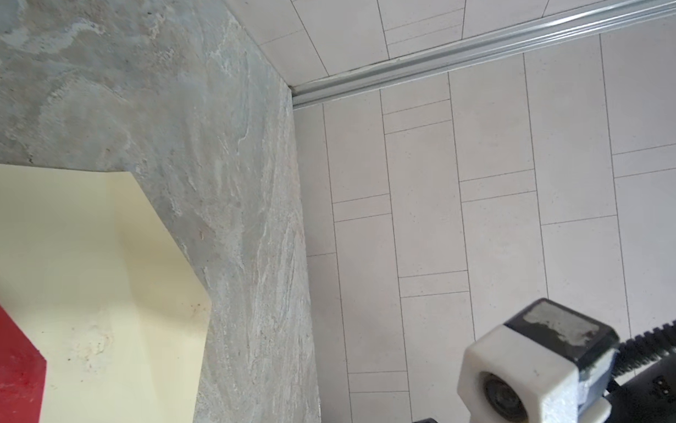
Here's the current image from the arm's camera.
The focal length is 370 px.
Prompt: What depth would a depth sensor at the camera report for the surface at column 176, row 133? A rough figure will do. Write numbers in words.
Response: Thirty-eight centimetres

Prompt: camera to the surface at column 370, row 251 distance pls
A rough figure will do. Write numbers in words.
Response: Seventy-six centimetres

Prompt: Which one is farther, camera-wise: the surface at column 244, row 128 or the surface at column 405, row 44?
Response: The surface at column 405, row 44

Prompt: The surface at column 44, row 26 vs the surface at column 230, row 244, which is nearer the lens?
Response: The surface at column 44, row 26

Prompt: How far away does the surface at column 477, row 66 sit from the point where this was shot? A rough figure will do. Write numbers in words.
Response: Seventy-six centimetres

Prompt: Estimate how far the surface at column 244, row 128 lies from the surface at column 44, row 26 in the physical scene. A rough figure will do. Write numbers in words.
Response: Twenty-eight centimetres

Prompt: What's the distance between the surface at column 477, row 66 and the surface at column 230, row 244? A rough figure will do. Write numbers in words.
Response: Fifty-eight centimetres

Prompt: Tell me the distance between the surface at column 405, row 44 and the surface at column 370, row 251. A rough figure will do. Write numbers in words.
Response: Thirty-six centimetres

